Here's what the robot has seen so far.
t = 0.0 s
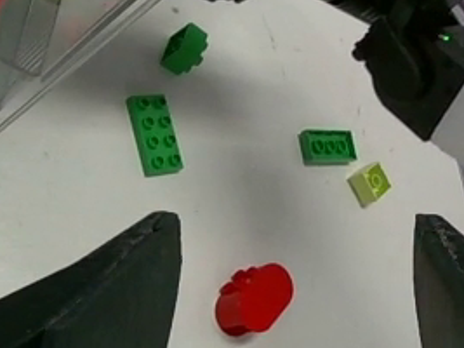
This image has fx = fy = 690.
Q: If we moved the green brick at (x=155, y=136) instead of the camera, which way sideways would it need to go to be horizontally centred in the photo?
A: Right
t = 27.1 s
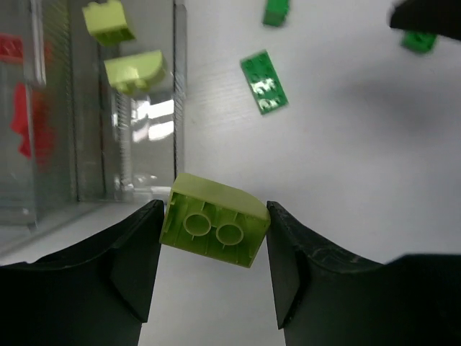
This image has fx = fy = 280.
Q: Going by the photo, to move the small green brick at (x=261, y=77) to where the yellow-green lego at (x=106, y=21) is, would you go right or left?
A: Left
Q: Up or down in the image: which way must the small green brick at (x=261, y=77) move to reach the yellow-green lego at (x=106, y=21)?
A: Up
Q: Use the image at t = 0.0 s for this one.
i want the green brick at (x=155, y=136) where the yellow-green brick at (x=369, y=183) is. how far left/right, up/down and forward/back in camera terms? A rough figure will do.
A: Right 18 cm, then down 4 cm, then forward 15 cm
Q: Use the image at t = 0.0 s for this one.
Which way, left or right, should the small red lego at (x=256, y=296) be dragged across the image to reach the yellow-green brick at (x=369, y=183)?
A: Right
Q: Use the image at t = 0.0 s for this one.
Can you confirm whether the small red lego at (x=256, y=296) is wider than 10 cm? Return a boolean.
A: False
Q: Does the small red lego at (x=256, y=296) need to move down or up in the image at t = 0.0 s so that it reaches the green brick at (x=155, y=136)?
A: Up
